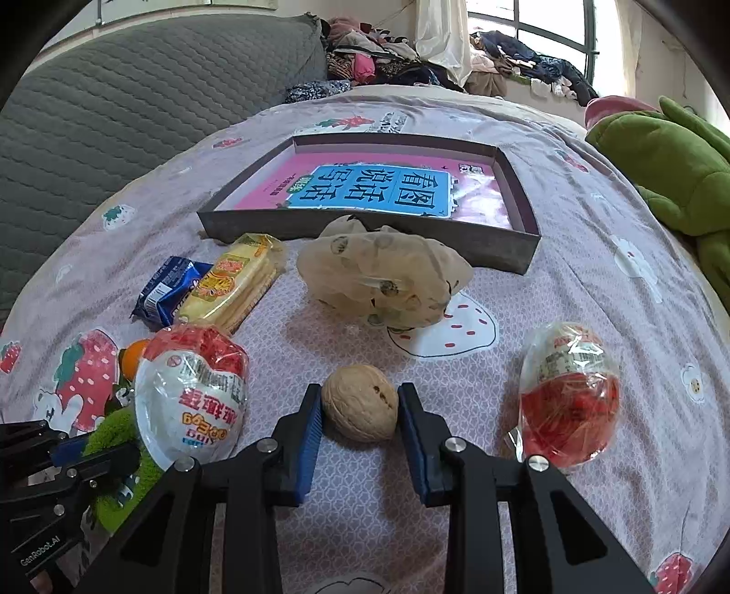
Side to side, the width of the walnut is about 3.0 cm.
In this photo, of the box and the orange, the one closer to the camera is the orange.
